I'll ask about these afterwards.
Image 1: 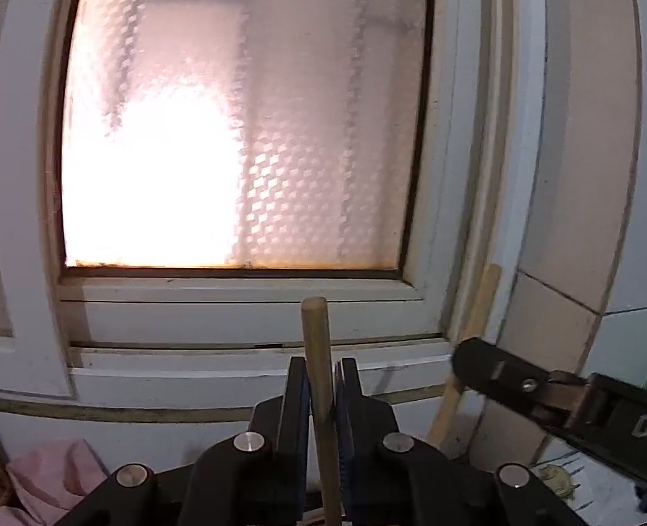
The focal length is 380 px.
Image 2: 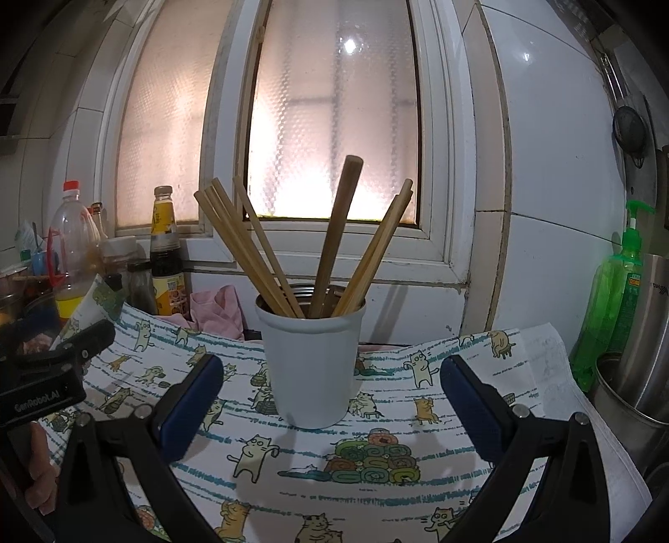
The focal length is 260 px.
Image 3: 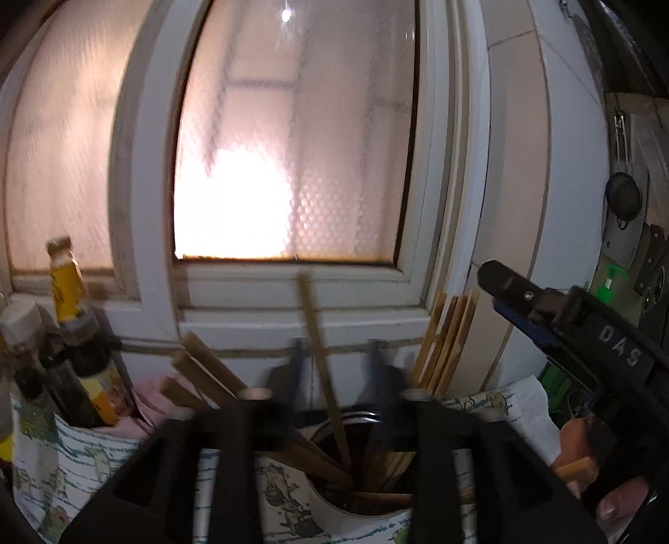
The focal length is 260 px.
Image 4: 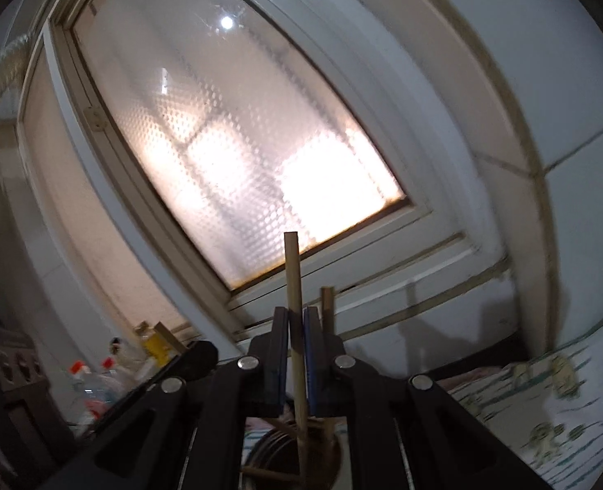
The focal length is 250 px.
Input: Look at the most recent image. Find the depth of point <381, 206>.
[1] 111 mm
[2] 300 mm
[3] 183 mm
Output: 2
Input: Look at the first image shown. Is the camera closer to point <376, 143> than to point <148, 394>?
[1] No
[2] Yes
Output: 1
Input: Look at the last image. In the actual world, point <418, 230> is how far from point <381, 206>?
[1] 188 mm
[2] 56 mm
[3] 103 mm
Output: 2
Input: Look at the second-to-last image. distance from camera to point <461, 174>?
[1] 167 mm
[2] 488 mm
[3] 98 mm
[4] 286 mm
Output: 4
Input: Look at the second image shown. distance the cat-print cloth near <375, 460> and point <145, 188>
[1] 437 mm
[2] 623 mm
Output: 2
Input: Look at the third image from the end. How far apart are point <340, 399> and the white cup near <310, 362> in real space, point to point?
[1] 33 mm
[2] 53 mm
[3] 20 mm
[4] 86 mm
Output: 2
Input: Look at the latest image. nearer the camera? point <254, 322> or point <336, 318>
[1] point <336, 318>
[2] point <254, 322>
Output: 1
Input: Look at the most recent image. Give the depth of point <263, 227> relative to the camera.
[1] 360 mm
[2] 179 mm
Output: 1
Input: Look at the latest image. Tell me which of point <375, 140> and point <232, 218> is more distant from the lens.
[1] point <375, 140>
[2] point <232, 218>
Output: 2
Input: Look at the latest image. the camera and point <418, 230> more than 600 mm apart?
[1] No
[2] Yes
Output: 1
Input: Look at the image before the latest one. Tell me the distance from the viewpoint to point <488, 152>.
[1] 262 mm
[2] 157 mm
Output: 1
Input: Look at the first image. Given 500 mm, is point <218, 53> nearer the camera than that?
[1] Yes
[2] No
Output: 1
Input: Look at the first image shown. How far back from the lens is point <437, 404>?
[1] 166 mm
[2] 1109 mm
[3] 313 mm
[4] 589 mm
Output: 3
